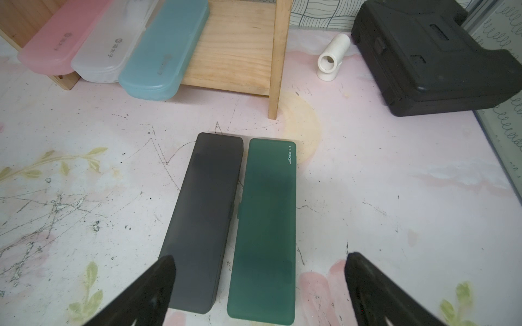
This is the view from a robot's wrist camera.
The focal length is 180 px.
In the gripper's camera frame: up or down to point at the green case at [261, 295]?
down

From where the fingers are now, what move reaches the light blue plastic pencil case at [153, 72]? Give all three directions. In centimetres, please. Use signs: + is left and up and forward.
[+14.1, +7.6, +19.9]

How far should the hand move laterally to line up with the green case at [261, 295], in centimetres? Positive means left.
-0.3

fingertips to the green case at [261, 295], forward component along the approach axis only, in centimetres?
4.6

